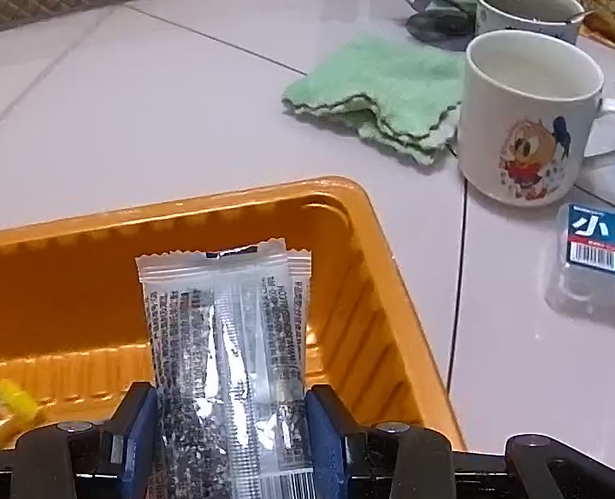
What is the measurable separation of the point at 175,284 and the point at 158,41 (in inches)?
18.37

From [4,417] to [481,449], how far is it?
0.722ft

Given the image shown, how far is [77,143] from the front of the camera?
17.59 inches

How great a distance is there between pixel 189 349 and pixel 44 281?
172mm

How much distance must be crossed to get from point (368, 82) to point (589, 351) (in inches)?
9.51

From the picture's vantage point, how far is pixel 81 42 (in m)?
0.570

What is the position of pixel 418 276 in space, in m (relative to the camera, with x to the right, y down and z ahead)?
(0.061, 0.015, 0.349)

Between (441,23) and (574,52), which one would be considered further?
(441,23)

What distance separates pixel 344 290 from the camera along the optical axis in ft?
0.929

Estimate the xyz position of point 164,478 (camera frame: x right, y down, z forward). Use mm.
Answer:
(-30, 50, 129)

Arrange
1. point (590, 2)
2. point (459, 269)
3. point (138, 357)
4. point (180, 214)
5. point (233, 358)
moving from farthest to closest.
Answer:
point (590, 2), point (459, 269), point (138, 357), point (180, 214), point (233, 358)

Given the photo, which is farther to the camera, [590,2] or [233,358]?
[590,2]

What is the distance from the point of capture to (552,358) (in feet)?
1.005

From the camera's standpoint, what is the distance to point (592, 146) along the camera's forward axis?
0.429 meters

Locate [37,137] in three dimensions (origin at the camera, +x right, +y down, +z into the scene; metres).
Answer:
(-0.206, -0.087, 0.455)

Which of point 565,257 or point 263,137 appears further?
point 263,137

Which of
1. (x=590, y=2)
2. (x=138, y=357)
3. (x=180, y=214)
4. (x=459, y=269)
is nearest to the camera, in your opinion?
(x=180, y=214)

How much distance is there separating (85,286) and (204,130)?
19.4 centimetres

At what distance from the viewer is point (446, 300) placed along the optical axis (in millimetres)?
335

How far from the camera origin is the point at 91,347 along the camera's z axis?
30.9 centimetres

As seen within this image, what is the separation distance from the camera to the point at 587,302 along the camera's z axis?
1.046ft

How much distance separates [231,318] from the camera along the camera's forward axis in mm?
148

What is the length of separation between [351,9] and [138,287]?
0.413 metres
